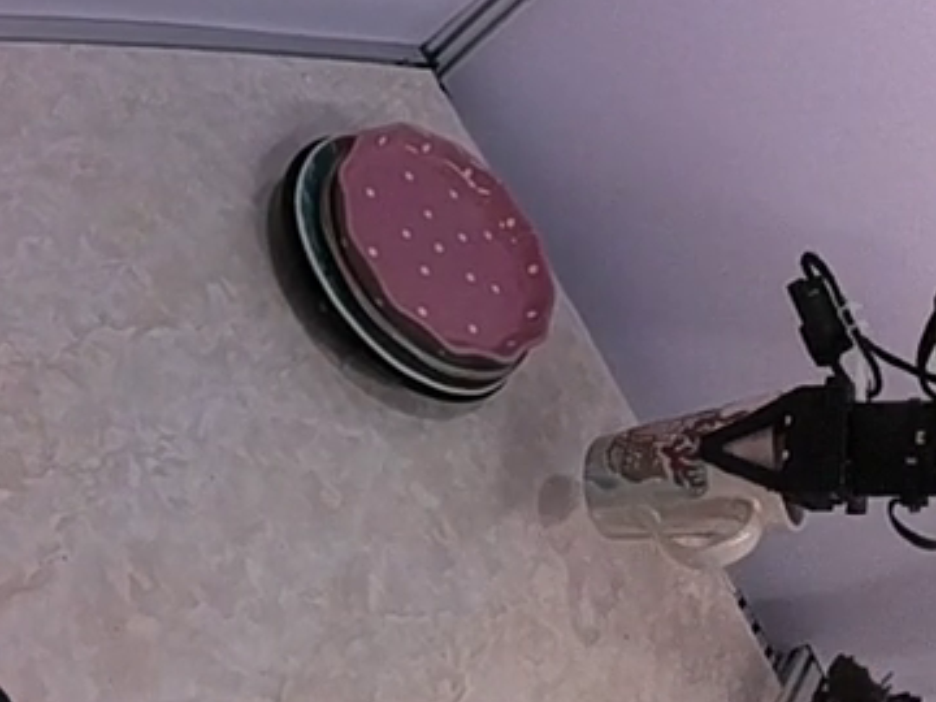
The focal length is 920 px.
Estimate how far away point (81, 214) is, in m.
0.514
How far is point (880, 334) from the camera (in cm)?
75.7
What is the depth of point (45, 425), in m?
0.429
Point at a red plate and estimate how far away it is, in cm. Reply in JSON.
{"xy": [445, 253], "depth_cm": 65.8}
